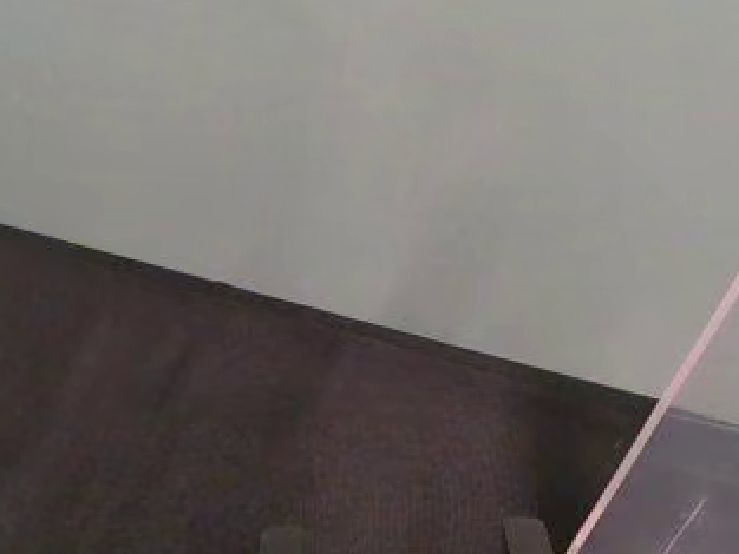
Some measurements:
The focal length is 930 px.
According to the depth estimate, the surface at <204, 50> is 541 mm from the camera.
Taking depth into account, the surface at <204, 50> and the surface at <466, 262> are 216 mm apart.
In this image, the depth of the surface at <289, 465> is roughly 250 mm.
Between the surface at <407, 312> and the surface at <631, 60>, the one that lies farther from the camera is the surface at <407, 312>.
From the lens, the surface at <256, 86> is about 551 mm away.
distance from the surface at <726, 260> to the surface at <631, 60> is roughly 153 mm
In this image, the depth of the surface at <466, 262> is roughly 616 mm.
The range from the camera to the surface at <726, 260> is 574 mm.
